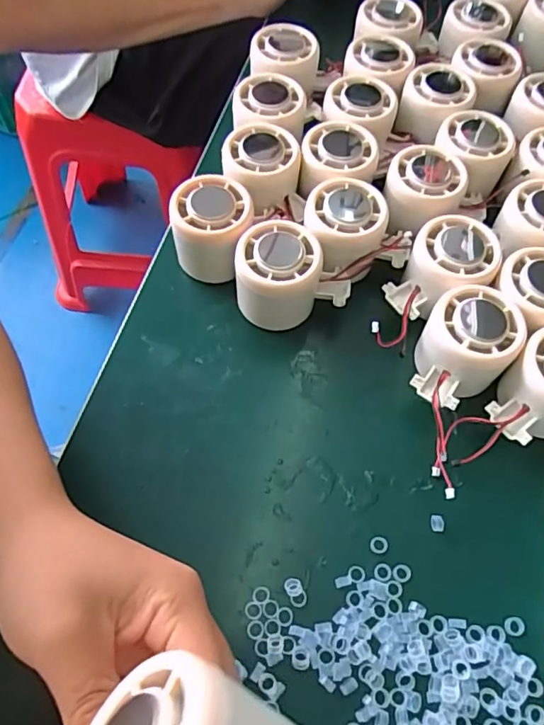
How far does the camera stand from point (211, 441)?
0.352 m

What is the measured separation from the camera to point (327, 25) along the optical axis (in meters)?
0.556

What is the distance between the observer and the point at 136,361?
0.371 m

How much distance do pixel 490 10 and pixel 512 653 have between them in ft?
1.628

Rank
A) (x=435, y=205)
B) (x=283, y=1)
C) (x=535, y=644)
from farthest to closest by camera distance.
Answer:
(x=283, y=1) → (x=435, y=205) → (x=535, y=644)

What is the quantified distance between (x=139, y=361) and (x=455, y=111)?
296 mm

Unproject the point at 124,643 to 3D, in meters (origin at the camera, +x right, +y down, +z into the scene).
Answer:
(-0.054, 0.102, 0.203)

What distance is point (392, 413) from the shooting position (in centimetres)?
36.5

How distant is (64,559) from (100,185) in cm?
135.3

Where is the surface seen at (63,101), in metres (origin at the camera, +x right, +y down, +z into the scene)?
(-0.293, -0.366, 0.781)

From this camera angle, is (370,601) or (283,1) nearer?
(370,601)

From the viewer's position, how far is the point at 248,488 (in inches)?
13.29

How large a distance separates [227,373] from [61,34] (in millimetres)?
375

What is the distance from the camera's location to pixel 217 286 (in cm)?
40.2

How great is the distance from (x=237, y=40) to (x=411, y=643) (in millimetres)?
617

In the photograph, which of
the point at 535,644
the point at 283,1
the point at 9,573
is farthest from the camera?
the point at 283,1

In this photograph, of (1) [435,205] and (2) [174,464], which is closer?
(2) [174,464]

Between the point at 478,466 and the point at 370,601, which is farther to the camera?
the point at 478,466

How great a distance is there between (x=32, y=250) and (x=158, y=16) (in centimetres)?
95.9

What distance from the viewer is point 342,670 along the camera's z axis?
290mm

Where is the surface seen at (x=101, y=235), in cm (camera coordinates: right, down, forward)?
(-43.4, -32.4, 141.9)

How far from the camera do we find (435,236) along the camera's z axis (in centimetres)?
36.2

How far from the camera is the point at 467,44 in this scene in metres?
0.447
